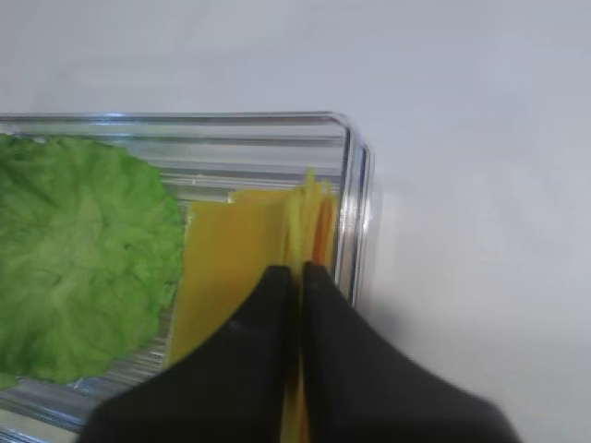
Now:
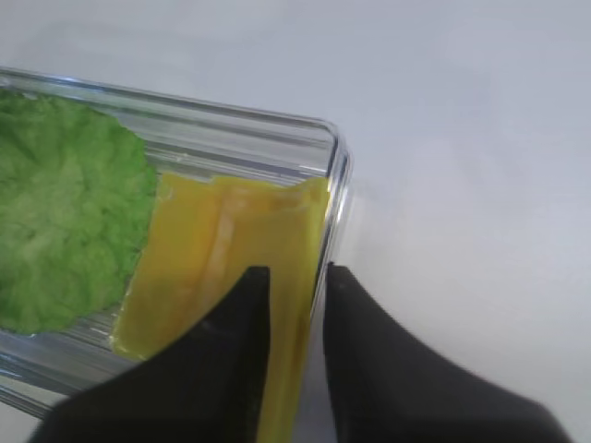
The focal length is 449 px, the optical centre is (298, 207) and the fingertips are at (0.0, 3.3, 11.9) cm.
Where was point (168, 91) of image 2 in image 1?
[173, 111]
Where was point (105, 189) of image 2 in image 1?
[125, 223]
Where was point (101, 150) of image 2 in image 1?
[115, 184]
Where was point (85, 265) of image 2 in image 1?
[114, 304]
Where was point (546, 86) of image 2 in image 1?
out of view
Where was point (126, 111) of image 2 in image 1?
[135, 139]
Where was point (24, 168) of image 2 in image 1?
[42, 213]
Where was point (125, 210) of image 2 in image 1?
[149, 243]
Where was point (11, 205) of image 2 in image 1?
[34, 252]
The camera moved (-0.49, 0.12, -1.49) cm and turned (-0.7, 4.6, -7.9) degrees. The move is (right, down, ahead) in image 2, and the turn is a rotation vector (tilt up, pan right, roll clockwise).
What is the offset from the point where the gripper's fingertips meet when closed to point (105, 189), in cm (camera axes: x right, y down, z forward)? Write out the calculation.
Same point in image 1: (125, 223)
Lens distortion: small
With the camera's turn undone = (125, 223) rotated by (0.7, -4.6, 7.9) degrees = (82, 191)
Disparity in x = 82 - 105 = -23 px
Pixels from centre = 82 - 298 = -216 px
Depth = (focal length * move right - pixels from centre * move ahead) / disparity = (449 * (-0.49) - (-216) * (-1.49)) / (-23) = (-220.01 - 321.84) / (-23) = -541.85 / (-23) = 23.6 cm
Right of the camera ~ -10.0 cm
Down from the camera ~ -0.9 cm
From the fingertips = (right, down, depth) - fingertips = (-10.0, -0.9, 23.6) - (0.0, 3.3, 11.9) = (-10.0, -4.2, 11.7) cm
Is that point where the fingertips would close? no
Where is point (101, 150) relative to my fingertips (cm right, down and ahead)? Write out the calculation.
Same point in image 1: (115, 184)
Lens distortion: small
With the camera's turn undone = (115, 184) rotated by (0.7, -4.6, 7.9) degrees = (77, 149)
Disparity in x = 77 - 101 = -24 px
Pixels from centre = 77 - 298 = -221 px
Depth = (focal length * move right - pixels from centre * move ahead) / disparity = (449 * (-0.49) - (-221) * (-1.49)) / (-24) = (-220.01 - 329.29) / (-24) = -549.3 / (-24) = 22.9 cm
Right of the camera = (x - centre x) * depth / focal length = (101 - 298) * 22.9 / 449 = -10.0 cm
Down from the camera = (y - centre y) * depth / focal length = (150 - 207) * 22.9 / 449 = -2.9 cm
From the fingertips = (right, down, depth) - fingertips = (-10.0, -2.9, 22.9) - (0.0, 3.3, 11.9) = (-10.0, -6.2, 11.0) cm
Is that point where the fingertips would close? no
